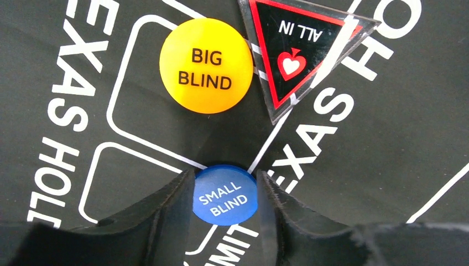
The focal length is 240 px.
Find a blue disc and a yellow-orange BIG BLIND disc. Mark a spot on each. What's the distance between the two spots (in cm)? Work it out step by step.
Blue disc: pixel (225, 190), depth: about 15.6 cm
Yellow-orange BIG BLIND disc: pixel (206, 58), depth: about 12.2 cm
Difference in the image plane: about 7.6 cm
Depth difference = 15.6 - 12.2 = 3.4 cm
Distance = sqrt(difference in the image plane^2 + depth difference^2) = sqrt(7.6^2 + 3.4^2) = 8.3 cm
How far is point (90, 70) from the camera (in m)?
0.127
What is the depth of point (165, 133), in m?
0.143
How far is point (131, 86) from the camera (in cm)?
13.1
